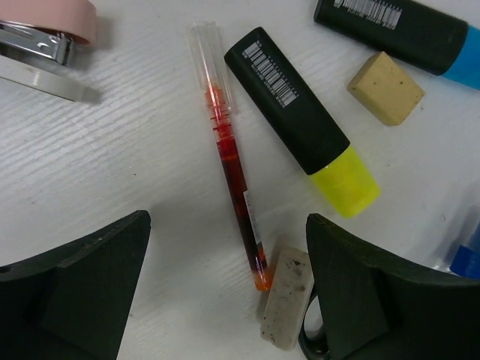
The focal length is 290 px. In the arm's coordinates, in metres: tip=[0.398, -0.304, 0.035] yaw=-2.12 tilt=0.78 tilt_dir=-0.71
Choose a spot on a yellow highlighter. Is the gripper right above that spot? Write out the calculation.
Yellow highlighter: pixel (296, 112)
Spot straight below the gripper: (224, 213)
Offset right in the picture ≈ 0.033 m
Offset up in the picture ≈ 0.052 m
Picture right, in the arm's axes = (cos(yaw), sin(yaw)) = (cos(-2.12), sin(-2.12)) = (-0.522, -0.853)
Picture up, in the arm's axes = (-sin(yaw), cos(yaw)) = (0.853, -0.522)
Move = offset right * picture right + offset up * picture up = 0.033 * (-0.522, -0.853) + 0.052 * (0.853, -0.522) = (0.027, -0.055) m
Target = tip + move = (0.398, -0.304) + (0.027, -0.055) = (0.425, -0.359) m
Distance to move = sqrt(0.027^2 + (-0.055)^2) = 0.061 m
Lined up (within 0.02 m)? 0.061 >= 0.02, so no
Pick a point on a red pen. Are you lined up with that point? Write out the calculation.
Red pen: pixel (234, 172)
Spot straight below the gripper: (224, 213)
Offset right in the picture ≈ 0.005 m
Offset up in the picture ≈ 0.023 m
Picture right, in the arm's axes = (cos(yaw), sin(yaw)) = (cos(-2.12), sin(-2.12)) = (-0.522, -0.853)
Picture up, in the arm's axes = (-sin(yaw), cos(yaw)) = (0.853, -0.522)
Move = offset right * picture right + offset up * picture up = 0.005 * (-0.522, -0.853) + 0.023 * (0.853, -0.522) = (0.017, -0.016) m
Target = tip + move = (0.398, -0.304) + (0.017, -0.016) = (0.415, -0.320) m
Distance to move = sqrt(0.017^2 + (-0.016)^2) = 0.023 m
Lined up (within 0.02 m)? 0.023 >= 0.02, so no
